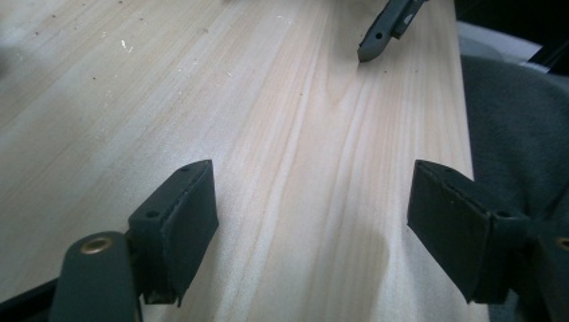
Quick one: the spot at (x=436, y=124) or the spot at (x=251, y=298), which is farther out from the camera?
the spot at (x=436, y=124)
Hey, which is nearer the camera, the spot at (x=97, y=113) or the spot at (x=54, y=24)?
the spot at (x=97, y=113)
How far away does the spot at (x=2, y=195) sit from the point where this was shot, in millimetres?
97 millimetres
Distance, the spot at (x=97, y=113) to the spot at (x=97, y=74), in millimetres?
23 millimetres
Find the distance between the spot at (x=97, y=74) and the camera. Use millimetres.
131 millimetres
